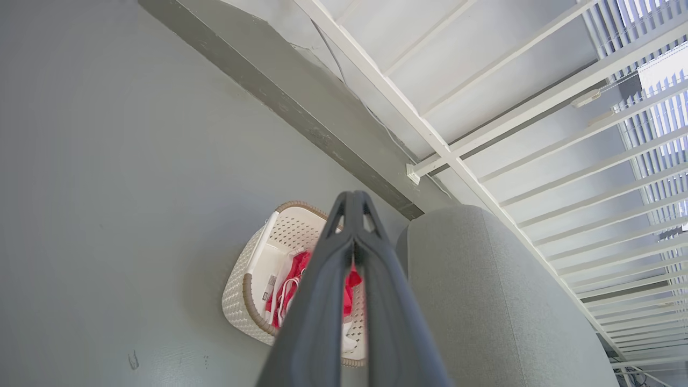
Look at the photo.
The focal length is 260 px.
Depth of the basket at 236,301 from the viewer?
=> 37.1 cm
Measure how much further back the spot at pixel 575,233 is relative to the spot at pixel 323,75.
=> 23.9 cm
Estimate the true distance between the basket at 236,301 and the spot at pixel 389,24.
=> 93.8 cm
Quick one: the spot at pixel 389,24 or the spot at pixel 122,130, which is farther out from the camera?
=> the spot at pixel 389,24
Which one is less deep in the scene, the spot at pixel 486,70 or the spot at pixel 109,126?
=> the spot at pixel 109,126
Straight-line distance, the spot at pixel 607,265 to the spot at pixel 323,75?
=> 159.5 cm
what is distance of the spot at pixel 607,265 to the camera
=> 121.6 cm
